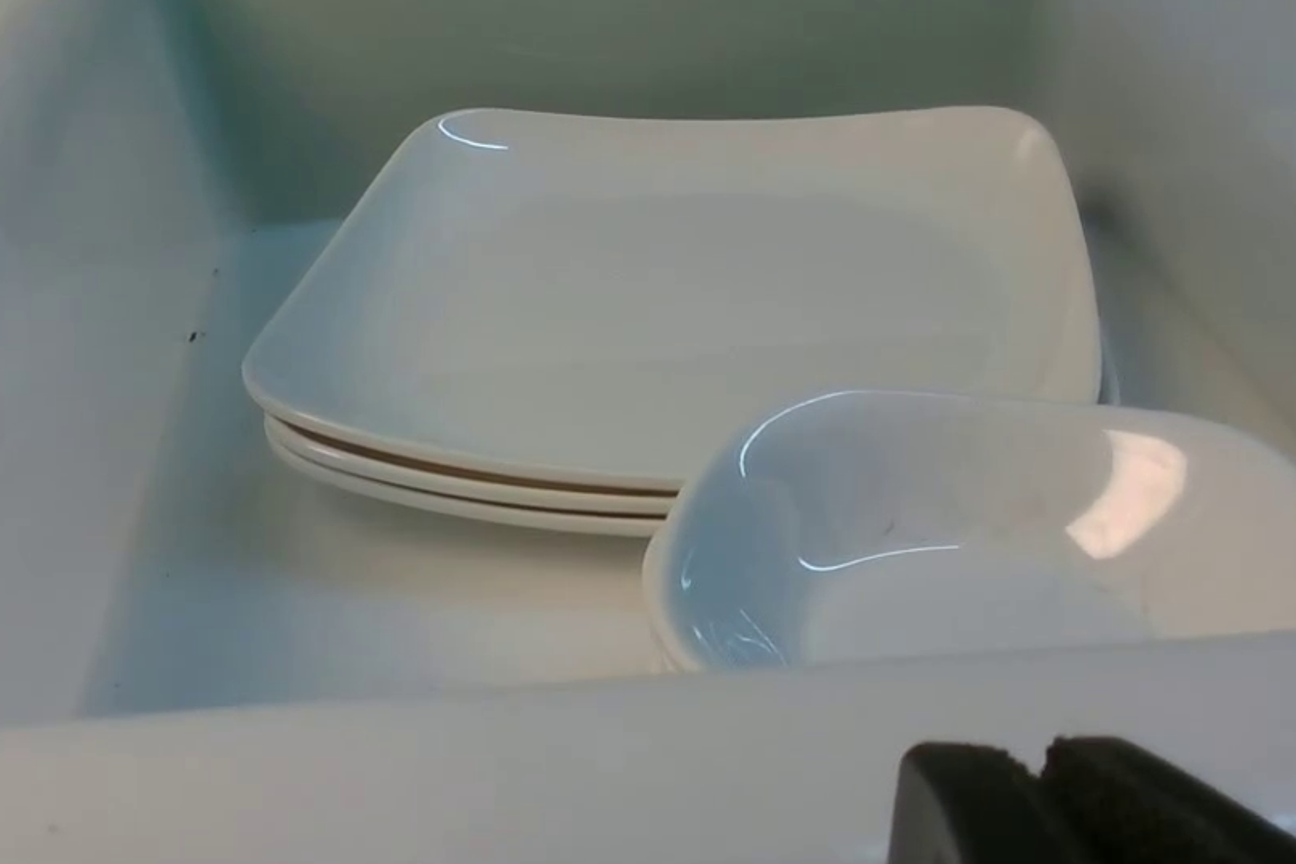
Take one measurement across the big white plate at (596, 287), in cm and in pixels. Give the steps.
Physical span ≈ 24.8 cm
Opposite edges: (287, 301), (1093, 299)
Apparent span = sqrt((1093 - 287)^2 + (301 - 299)^2) = 806 px
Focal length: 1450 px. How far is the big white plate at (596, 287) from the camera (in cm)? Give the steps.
Depth = focal length * physical span / apparent span = 1450 * 24.8 / 806 = 44.6 cm
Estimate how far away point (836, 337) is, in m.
0.451
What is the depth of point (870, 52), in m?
0.577
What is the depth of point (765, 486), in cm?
33.1
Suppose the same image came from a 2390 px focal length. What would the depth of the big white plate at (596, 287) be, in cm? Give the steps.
Depth = focal length * physical span / apparent span = 2390 * 24.8 / 806 = 73.5 cm
